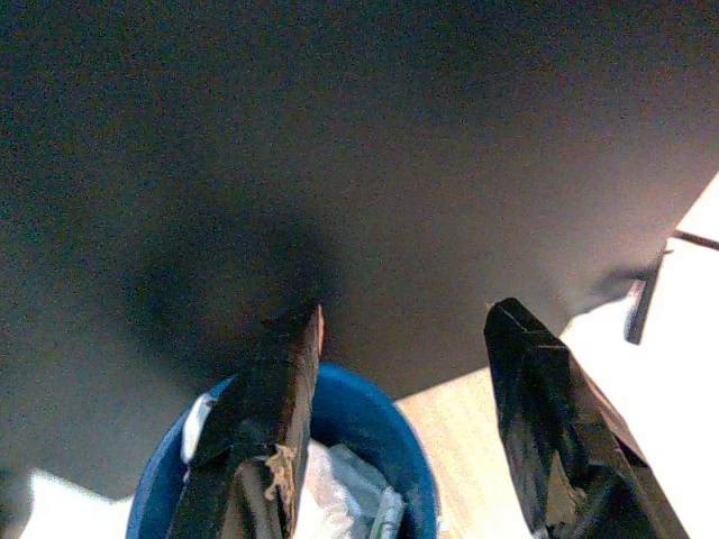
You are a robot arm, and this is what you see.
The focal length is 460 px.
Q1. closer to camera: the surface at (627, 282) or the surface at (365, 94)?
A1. the surface at (365, 94)

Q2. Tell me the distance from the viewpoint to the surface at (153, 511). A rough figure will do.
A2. ~44 cm

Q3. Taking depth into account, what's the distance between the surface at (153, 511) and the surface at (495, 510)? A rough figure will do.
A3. ~44 cm

